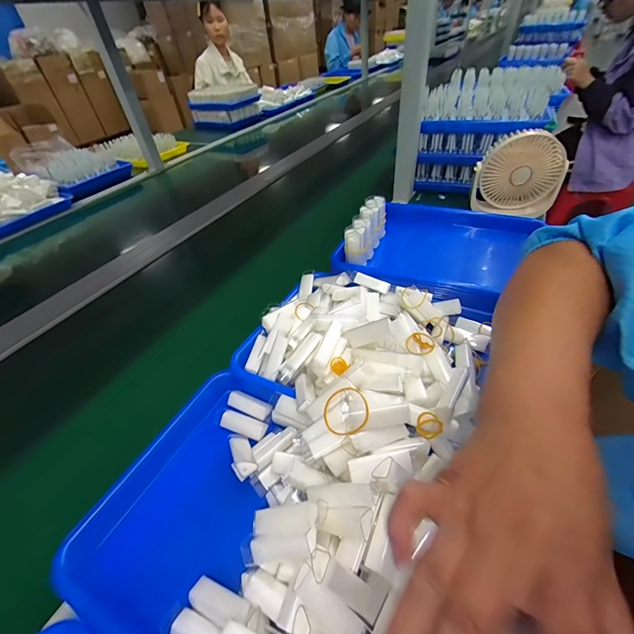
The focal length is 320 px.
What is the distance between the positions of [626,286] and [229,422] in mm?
387

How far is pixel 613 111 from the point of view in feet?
4.316

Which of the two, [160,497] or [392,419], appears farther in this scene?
[160,497]

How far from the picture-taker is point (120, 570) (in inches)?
11.61

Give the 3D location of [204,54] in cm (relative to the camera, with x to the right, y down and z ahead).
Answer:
(-61.7, -144.6, 176.7)

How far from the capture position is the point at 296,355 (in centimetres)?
40.7

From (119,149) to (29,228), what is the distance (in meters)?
0.486

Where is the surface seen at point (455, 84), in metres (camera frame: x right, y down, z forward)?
(0.386, -0.648, 0.886)

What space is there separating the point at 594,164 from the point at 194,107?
1814 mm

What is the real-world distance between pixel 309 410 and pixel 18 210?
40.76 inches

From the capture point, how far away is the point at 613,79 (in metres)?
1.277

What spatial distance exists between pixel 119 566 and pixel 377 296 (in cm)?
42.8

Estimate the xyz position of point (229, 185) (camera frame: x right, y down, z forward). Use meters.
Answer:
(-0.600, -0.905, 2.216)

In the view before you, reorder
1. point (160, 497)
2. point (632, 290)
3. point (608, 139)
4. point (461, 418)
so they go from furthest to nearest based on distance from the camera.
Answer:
point (608, 139) > point (160, 497) > point (461, 418) > point (632, 290)

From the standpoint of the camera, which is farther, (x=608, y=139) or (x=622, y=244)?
(x=608, y=139)

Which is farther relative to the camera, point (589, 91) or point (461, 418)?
point (589, 91)

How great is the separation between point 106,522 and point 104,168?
1154 mm

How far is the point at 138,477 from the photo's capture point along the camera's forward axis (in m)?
0.361

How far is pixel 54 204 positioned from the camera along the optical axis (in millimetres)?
934

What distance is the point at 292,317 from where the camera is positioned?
436 millimetres

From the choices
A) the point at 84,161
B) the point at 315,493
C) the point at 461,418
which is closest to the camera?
the point at 315,493

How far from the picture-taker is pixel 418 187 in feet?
2.678

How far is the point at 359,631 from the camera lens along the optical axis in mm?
228
